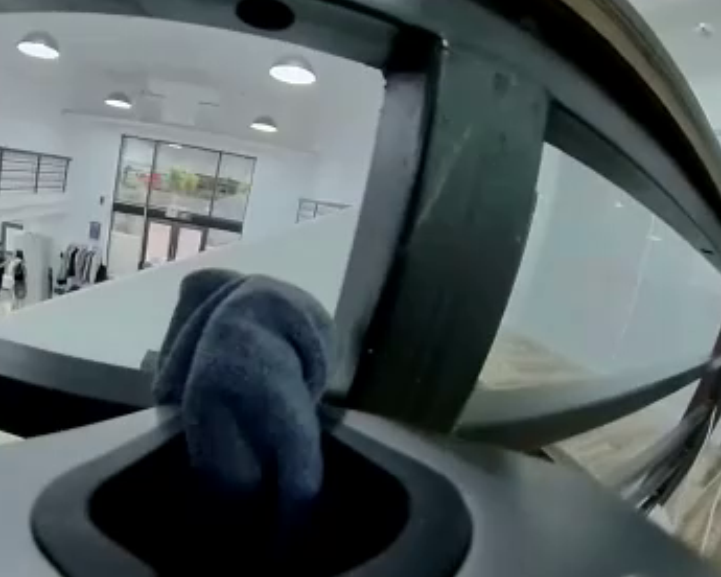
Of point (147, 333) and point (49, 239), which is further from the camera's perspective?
point (49, 239)

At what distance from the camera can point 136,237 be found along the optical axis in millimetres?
6330

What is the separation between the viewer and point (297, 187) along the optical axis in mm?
7390

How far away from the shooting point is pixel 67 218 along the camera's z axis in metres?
5.22

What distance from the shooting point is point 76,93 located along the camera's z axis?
13.414ft

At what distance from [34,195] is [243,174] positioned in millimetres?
4816

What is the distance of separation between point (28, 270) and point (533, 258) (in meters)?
9.78

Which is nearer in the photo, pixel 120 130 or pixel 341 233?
pixel 341 233

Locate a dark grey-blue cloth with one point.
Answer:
(245, 383)

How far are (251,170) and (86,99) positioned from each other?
429.6 cm

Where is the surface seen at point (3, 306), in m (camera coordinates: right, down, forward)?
(-6.951, 0.640, 3.704)

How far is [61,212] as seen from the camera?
489.8 centimetres

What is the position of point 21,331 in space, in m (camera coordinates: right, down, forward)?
(-1.816, 0.316, 1.095)

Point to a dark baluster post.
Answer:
(454, 245)

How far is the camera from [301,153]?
7150 millimetres

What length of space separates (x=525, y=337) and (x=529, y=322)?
0.17 m

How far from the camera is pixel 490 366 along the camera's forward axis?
2.41 meters

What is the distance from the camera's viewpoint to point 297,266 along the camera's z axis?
1.60 meters
